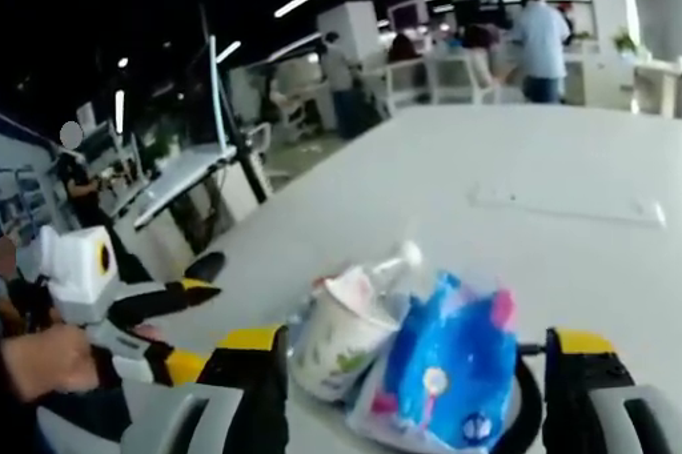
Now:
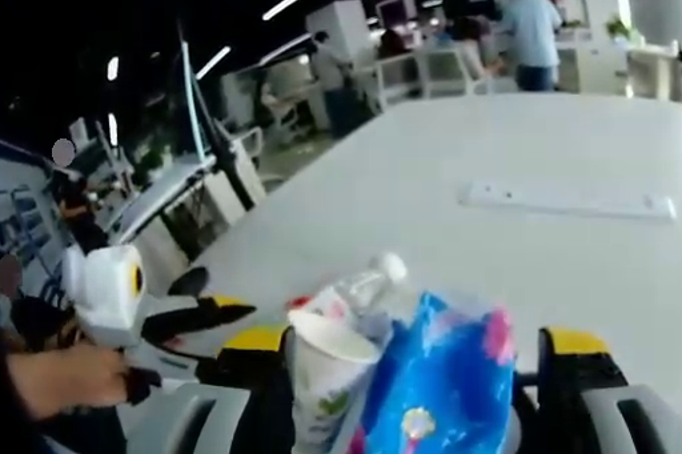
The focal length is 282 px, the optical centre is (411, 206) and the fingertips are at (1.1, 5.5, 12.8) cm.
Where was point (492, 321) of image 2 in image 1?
[499, 298]
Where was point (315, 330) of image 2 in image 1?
[343, 295]
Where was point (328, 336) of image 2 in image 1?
[354, 301]
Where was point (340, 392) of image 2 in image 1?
[359, 350]
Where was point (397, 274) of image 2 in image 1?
[415, 259]
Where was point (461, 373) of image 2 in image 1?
[473, 341]
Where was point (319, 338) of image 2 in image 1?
[347, 300]
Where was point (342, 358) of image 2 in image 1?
[367, 319]
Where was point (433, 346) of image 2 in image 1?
[449, 318]
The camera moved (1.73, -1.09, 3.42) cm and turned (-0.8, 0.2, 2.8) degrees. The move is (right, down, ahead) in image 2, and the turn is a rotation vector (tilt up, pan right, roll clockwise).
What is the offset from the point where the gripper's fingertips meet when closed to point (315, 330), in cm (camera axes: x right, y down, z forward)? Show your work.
Same point in image 1: (343, 295)
Lens distortion: too large to triangulate
Depth by eye ≈ 15.4 cm
Right of the camera ≈ -6.0 cm
Down from the camera ≈ 7.7 cm
From the fingertips = (right, down, depth) − fingertips = (-6.0, 7.7, 15.4) − (1.1, 5.5, 12.8) = (-7.1, 2.2, 2.6) cm
Between the fingers? no
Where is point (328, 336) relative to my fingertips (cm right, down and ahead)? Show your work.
Same point in image 1: (354, 301)
Lens distortion: too large to triangulate
Depth by eye ≈ 16.0 cm
Right of the camera ≈ -5.3 cm
Down from the camera ≈ 8.3 cm
From the fingertips = (right, down, depth) − fingertips = (-5.3, 8.3, 16.0) − (1.1, 5.5, 12.8) = (-6.4, 2.8, 3.2) cm
Between the fingers? no
